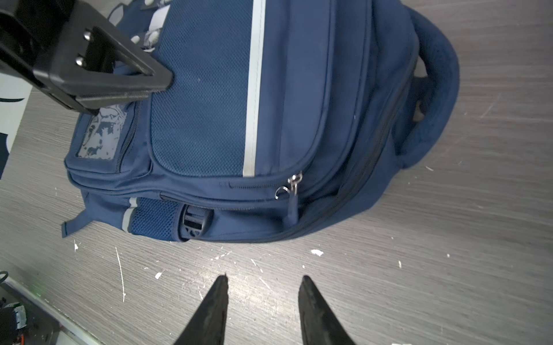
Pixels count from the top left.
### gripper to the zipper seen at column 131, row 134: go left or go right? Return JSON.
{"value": "left"}

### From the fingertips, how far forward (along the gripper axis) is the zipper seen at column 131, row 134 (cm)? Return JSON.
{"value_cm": 13.1}

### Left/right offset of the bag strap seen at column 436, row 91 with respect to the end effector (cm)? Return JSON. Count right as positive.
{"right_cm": 14.8}

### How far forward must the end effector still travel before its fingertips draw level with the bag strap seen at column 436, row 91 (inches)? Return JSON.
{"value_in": 4.5}

